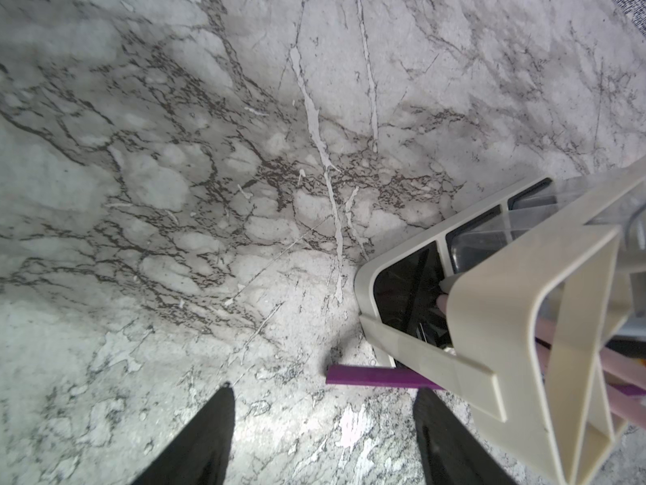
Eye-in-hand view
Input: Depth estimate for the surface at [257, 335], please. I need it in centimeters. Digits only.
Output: 16.0
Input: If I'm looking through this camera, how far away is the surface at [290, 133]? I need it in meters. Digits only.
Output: 0.169
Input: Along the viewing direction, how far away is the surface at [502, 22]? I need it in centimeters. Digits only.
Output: 25.1
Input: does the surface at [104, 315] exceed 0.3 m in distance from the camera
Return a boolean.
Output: False
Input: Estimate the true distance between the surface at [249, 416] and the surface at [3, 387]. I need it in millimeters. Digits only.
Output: 111
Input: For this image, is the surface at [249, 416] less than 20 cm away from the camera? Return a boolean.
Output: True
